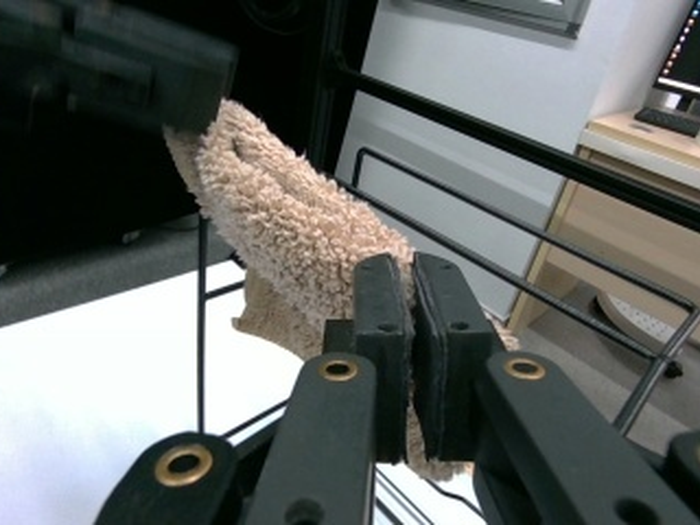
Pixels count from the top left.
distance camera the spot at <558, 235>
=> Approximately 1.36m
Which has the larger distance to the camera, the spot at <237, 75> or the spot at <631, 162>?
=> The spot at <237, 75>
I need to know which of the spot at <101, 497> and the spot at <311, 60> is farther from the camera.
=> The spot at <311, 60>
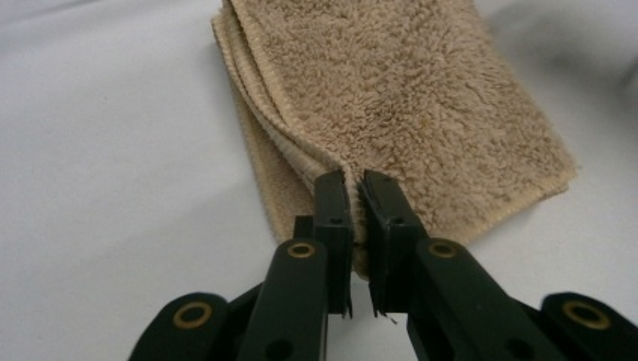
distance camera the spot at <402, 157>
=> Approximately 0.11m
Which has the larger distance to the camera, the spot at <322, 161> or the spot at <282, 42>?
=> The spot at <282, 42>
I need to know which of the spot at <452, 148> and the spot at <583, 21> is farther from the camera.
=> The spot at <583, 21>
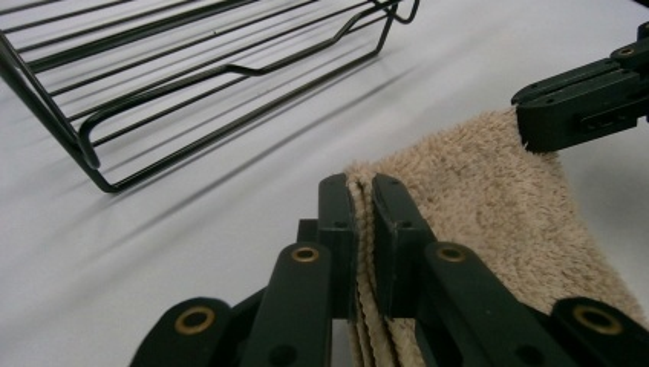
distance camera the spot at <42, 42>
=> Approximately 0.20m
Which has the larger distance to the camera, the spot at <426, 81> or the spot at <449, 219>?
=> The spot at <426, 81>
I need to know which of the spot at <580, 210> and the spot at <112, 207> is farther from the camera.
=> The spot at <580, 210>
